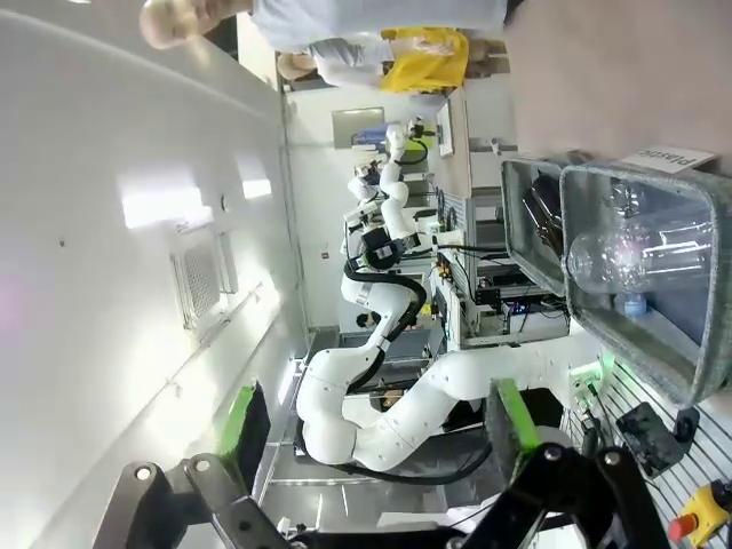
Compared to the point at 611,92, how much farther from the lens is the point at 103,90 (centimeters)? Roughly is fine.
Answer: By about 150 centimeters.
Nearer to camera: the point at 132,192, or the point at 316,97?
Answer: The closer one is the point at 132,192.
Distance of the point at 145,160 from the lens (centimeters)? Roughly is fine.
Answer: 244 centimeters from the camera.
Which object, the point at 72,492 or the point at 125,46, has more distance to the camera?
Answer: the point at 125,46
